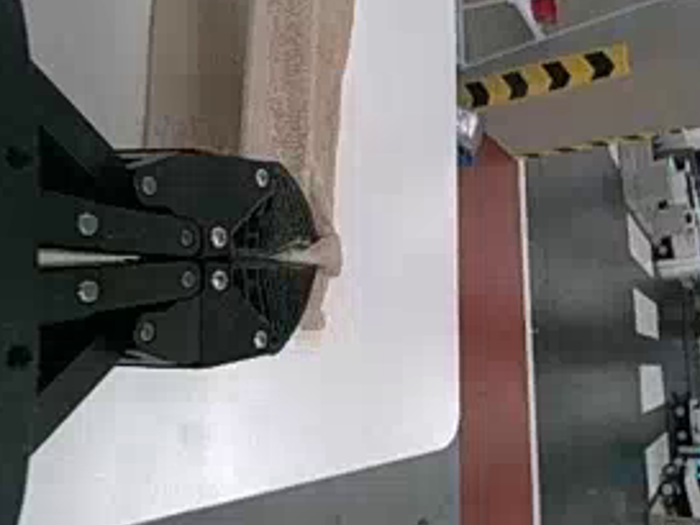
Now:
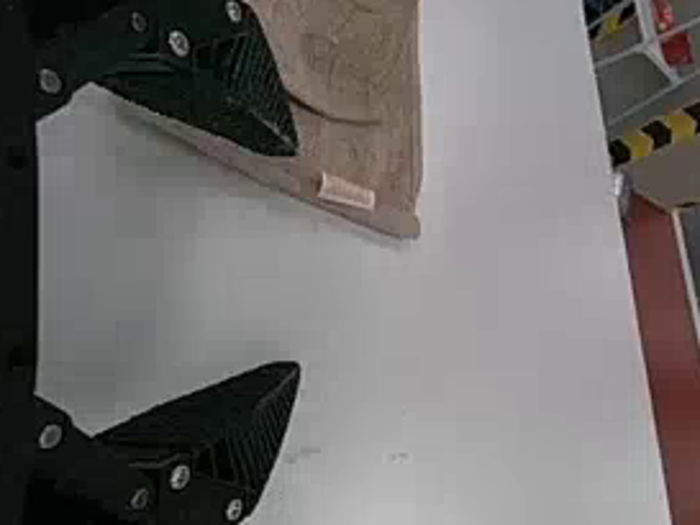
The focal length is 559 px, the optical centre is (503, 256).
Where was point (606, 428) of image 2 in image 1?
[421, 304]
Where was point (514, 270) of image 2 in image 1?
[367, 175]
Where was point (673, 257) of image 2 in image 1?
[513, 202]
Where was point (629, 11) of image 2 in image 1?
out of view
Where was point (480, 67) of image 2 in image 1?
[360, 7]
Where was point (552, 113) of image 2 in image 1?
[414, 56]
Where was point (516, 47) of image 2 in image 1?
out of view
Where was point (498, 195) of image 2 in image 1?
[362, 115]
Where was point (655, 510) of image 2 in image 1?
[449, 367]
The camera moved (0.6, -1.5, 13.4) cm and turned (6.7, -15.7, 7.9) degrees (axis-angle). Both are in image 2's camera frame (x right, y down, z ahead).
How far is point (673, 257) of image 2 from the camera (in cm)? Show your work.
In image 1: (513, 202)
Lens distortion: small
Without the rotation = (513, 202) rotated by (-6.7, 15.7, -7.9) degrees = (667, 255)
Disparity in x = 667 - 673 = -6 px, too small to triangulate
Depth ~ 300.8 cm
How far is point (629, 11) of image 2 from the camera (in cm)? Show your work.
In image 1: out of view, so can't triangulate
Depth ~ 248.6 cm
